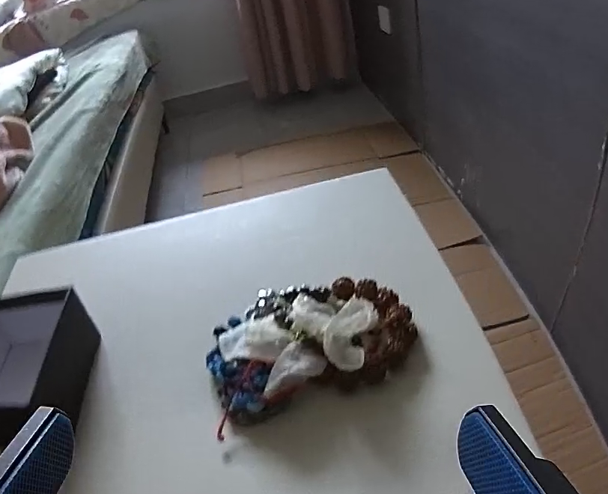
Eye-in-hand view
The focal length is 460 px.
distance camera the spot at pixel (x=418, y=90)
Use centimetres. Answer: ~126.5 centimetres
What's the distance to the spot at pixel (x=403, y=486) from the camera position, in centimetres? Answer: ~23.2 centimetres
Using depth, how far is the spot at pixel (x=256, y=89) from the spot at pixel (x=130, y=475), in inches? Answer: ~65.7 inches
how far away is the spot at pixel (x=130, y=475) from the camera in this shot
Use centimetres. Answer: ~25.9 centimetres
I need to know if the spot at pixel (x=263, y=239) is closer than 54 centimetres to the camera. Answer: yes
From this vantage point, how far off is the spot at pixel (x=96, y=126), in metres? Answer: ~0.906 metres
